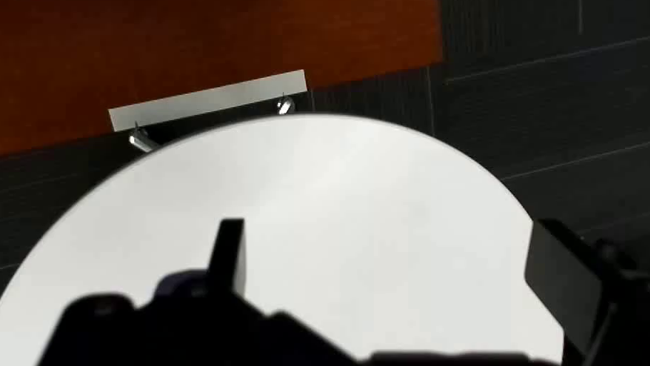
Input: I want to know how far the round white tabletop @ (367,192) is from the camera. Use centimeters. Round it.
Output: 49 centimeters
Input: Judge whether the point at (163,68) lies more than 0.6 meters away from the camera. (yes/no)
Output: Yes
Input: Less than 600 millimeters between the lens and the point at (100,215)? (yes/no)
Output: Yes
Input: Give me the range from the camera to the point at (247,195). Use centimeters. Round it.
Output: 46 centimeters
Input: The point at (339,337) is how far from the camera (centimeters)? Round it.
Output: 53 centimeters
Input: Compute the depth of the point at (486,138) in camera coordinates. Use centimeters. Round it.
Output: 135 centimeters
